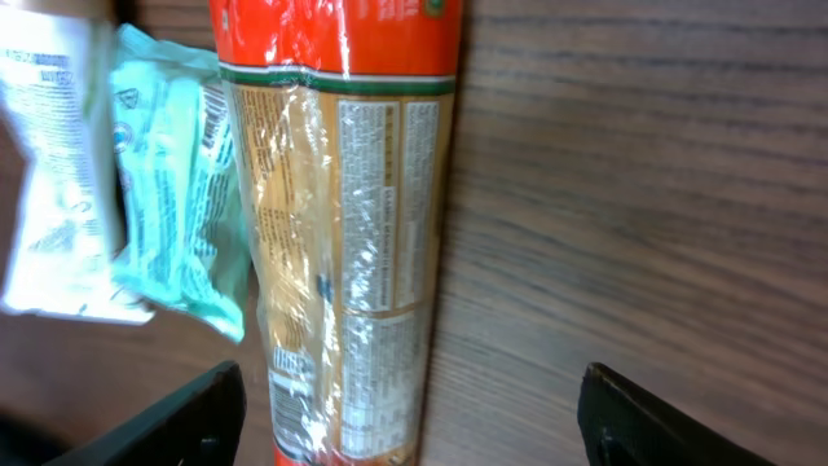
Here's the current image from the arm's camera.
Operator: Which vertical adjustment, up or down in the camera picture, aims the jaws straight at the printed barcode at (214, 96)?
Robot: up
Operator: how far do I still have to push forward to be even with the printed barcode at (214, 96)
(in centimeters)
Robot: 9.0
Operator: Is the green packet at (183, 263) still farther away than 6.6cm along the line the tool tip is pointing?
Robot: yes
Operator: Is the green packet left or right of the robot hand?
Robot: left
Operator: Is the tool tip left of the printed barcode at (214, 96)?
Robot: no
